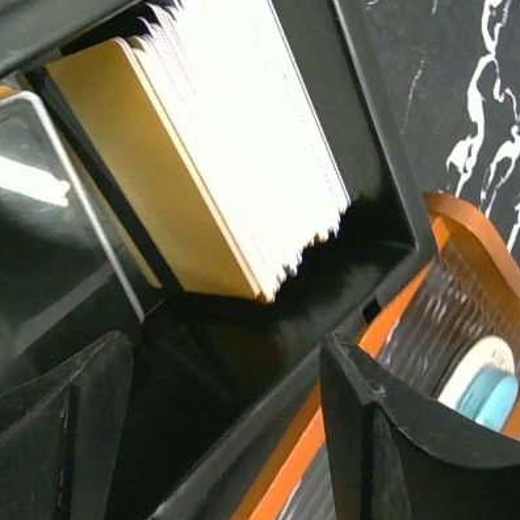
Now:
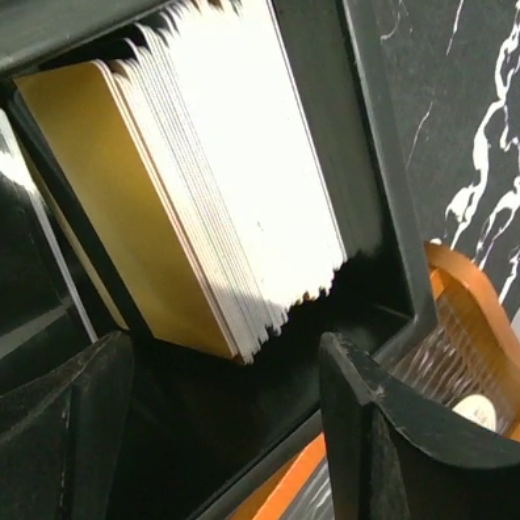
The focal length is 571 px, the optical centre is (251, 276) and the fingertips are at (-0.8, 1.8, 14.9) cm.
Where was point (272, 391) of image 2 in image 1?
[291, 319]
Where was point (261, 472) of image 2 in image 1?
[289, 389]
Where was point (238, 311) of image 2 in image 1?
[259, 257]
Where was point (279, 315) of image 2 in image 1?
[294, 257]
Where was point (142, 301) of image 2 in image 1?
[171, 259]
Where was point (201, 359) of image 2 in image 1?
[227, 302]
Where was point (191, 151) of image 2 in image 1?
[203, 112]
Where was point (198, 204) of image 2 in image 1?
[215, 161]
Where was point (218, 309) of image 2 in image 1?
[242, 257]
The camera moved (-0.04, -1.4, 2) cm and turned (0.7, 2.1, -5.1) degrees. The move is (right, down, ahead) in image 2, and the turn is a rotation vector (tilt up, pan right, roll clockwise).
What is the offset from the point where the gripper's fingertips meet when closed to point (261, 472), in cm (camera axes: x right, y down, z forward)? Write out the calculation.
Match in image 1: (289, 389)
Lens distortion: small
Corrected for the turn = (289, 389) rotated by (-0.7, -2.1, 5.1) degrees = (258, 398)
Parallax in y = 398 - 472 = -74 px
Pixels from centre = 398 - 276 = 122 px
Depth = (focal length * move down - pixels from centre * move ahead) / parallax = (571 * (-1.4) - 122 * 2) / (-74) = (-799.4 - 244) / (-74) = -1043.4 / (-74) = 14.1 cm
Right of the camera = (x - centre x) * depth / focal length = (261 - 251) * 14.1 / 571 = 0.2 cm
Down from the camera = (y - centre y) * depth / focal length = (472 - 276) * 14.1 / 571 = 4.8 cm
Offset = (right, down, depth) - fingertips = (0.2, 4.8, 14.1) - (-0.8, 1.8, 14.9) = (1.0, 3.0, -0.8) cm
Would closing now pinch that exact spot? maybe
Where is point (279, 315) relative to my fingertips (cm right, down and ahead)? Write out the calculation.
Match in image 1: (294, 257)
Lens distortion: small
Corrected for the turn = (294, 257) rotated by (-0.7, -2.1, 5.1) degrees = (274, 267)
Parallax in y = 267 - 315 = -48 px
Pixels from centre = 267 - 276 = -9 px
Depth = (focal length * move down - pixels from centre * move ahead) / parallax = (571 * (-1.4) - (-9) * 2) / (-48) = (-799.4 - (-18)) / (-48) = -781.4 / (-48) = 16.3 cm
Right of the camera = (x - centre x) * depth / focal length = (279 - 251) * 16.3 / 571 = 0.8 cm
Down from the camera = (y - centre y) * depth / focal length = (315 - 276) * 16.3 / 571 = 1.1 cm
Offset = (right, down, depth) - fingertips = (0.8, 1.1, 16.3) - (-0.8, 1.8, 14.9) = (1.6, -0.7, 1.4) cm
Would closing now pinch that exact spot? maybe
